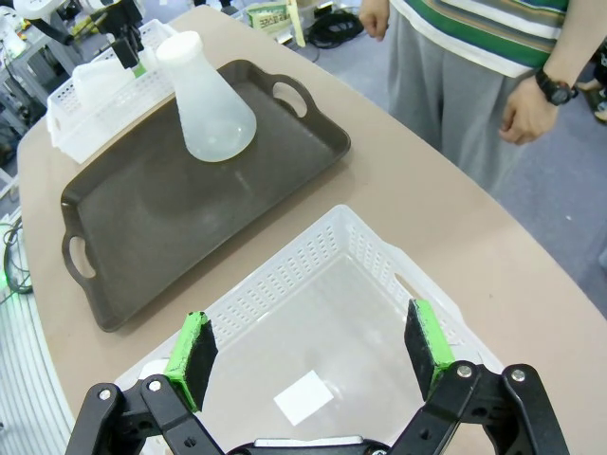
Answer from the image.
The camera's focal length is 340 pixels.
The image puts the surface at (x=537, y=218) at a depth of 123 cm.
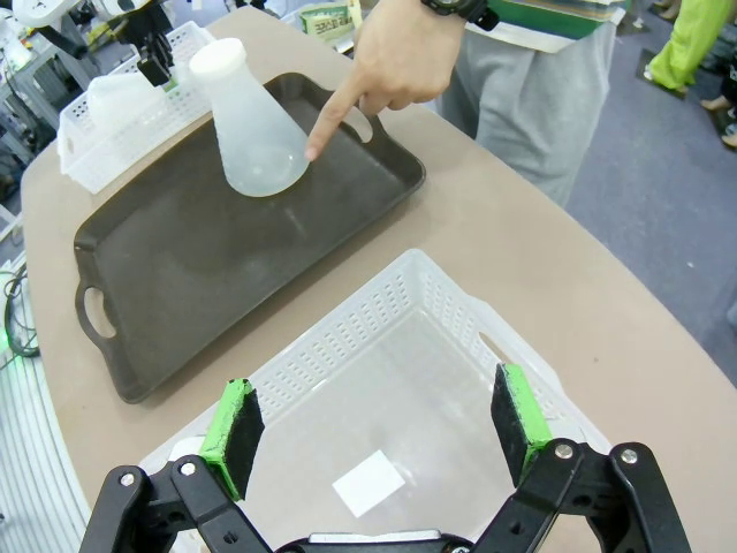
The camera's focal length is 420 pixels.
The image puts the standing flask at (x=255, y=128) at a depth of 39 cm.
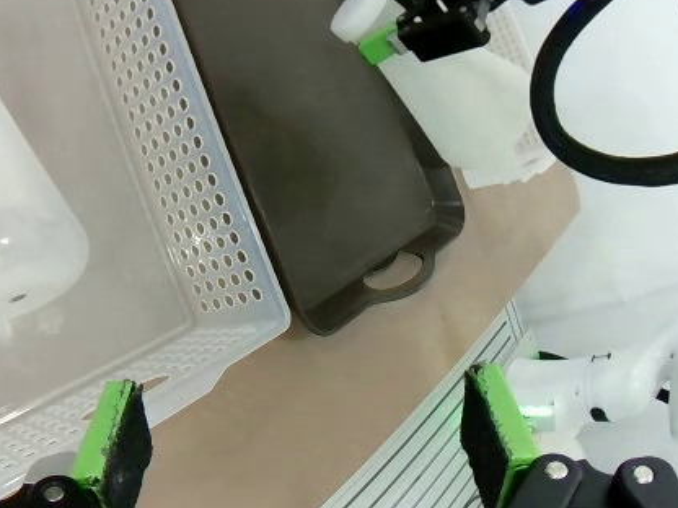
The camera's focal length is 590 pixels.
The image puts the held flask at (x=463, y=109) at a depth of 47 cm.
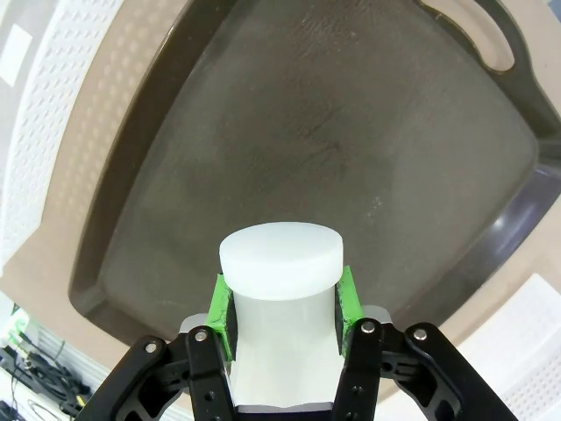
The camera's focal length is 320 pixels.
The image puts the tray at (x=308, y=132) at a depth of 20 cm.
